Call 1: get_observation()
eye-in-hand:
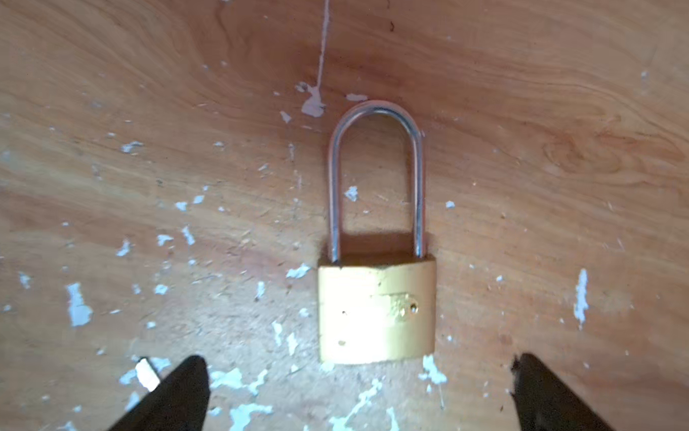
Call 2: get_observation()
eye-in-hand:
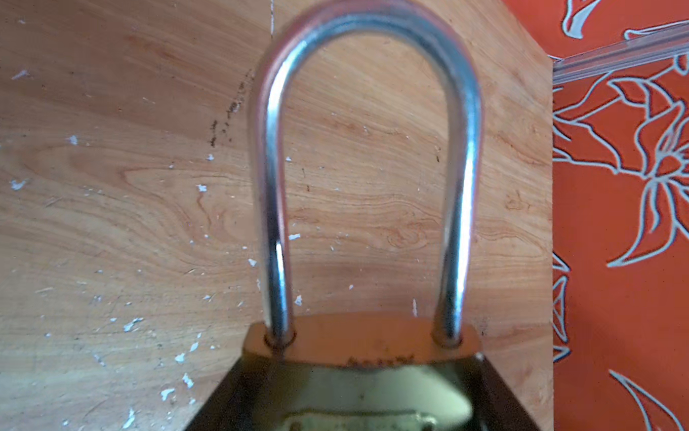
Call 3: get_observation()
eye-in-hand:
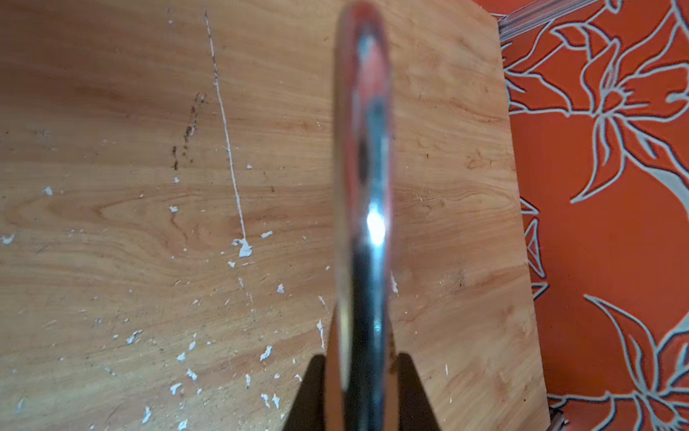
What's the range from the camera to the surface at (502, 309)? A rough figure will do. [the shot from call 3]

About 542 millimeters

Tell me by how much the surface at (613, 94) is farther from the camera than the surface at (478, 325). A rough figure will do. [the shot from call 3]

About 79 millimeters

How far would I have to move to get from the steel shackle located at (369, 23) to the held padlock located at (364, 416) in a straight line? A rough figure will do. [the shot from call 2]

About 81 millimeters

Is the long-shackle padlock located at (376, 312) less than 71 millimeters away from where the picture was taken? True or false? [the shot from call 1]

False

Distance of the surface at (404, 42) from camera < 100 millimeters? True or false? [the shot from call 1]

False

